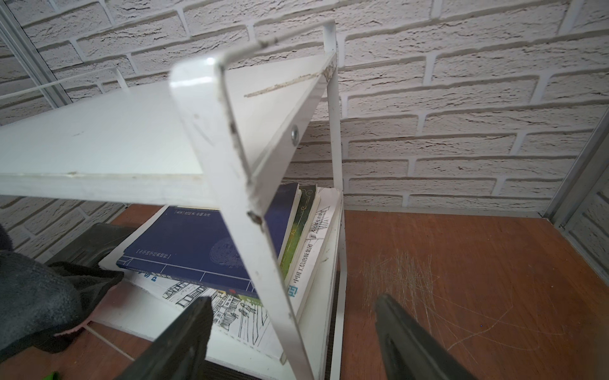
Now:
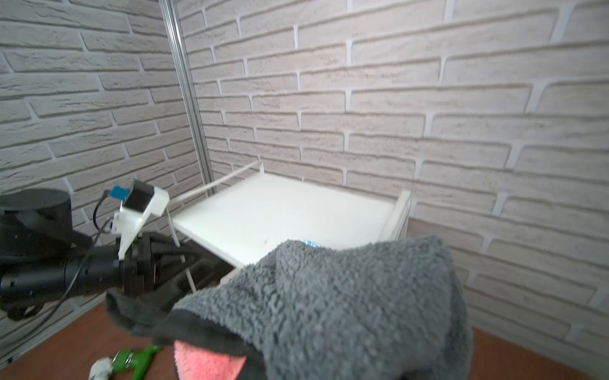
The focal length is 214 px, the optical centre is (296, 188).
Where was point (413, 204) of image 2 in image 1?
[344, 99]
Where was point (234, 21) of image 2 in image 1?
out of view
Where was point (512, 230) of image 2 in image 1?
[443, 97]
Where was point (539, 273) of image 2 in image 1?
[469, 137]
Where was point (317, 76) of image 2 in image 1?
out of view
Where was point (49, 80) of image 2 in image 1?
out of view
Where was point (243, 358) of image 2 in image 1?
moved
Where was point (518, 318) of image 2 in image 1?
[454, 190]
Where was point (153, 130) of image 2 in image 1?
out of view
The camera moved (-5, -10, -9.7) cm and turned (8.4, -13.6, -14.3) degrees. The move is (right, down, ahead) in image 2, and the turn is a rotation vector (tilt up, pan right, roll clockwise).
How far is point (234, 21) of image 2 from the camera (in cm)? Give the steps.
Same point in image 1: out of view, so can't triangulate
Estimated depth ≈ 61.4 cm
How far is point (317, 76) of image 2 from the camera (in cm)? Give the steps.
Same point in image 1: out of view, so can't triangulate
Estimated depth ≈ 53.7 cm
